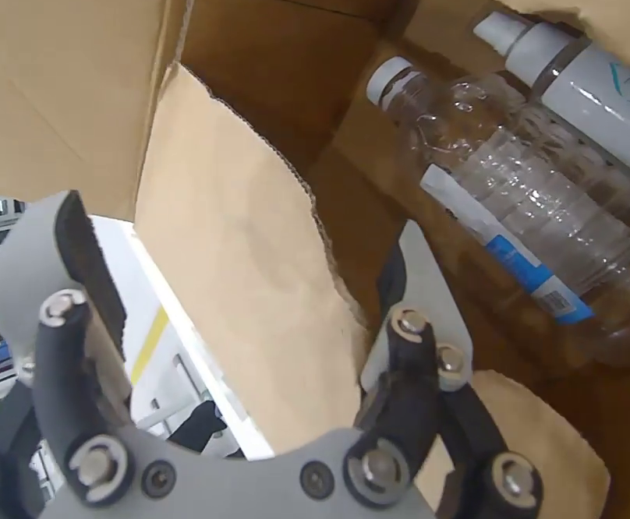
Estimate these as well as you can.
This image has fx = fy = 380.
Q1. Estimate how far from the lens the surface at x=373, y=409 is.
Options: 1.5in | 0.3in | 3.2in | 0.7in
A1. 3.2in

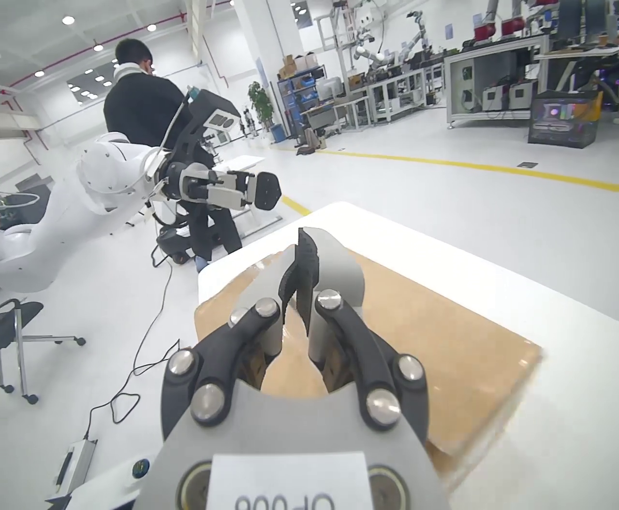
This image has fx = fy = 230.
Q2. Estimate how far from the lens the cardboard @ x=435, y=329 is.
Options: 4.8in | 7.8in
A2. 7.8in

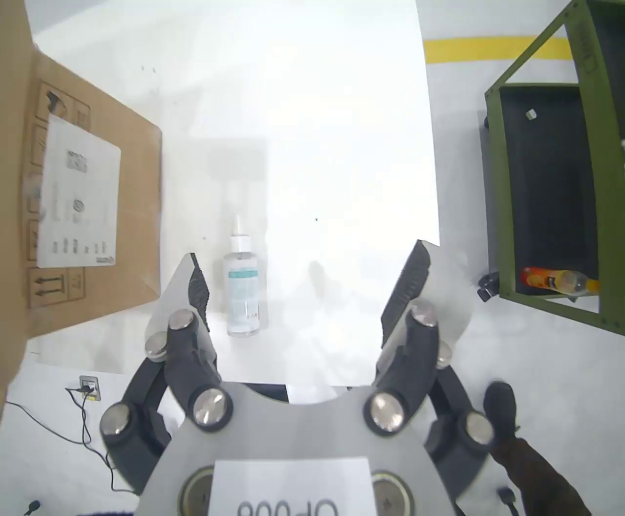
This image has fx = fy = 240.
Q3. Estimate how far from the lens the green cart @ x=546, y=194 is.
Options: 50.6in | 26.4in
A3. 26.4in

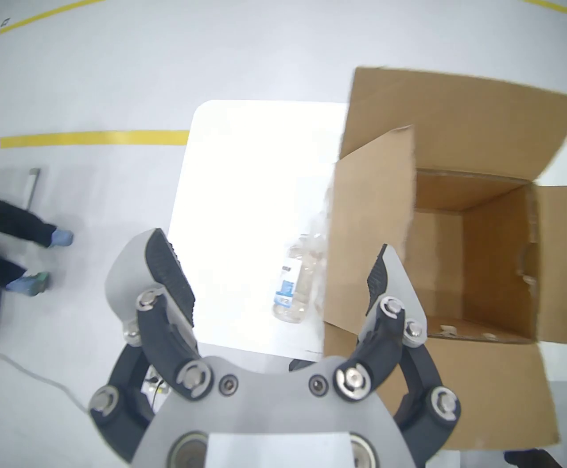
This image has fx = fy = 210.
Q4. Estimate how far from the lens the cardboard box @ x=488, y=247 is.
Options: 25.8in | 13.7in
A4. 13.7in

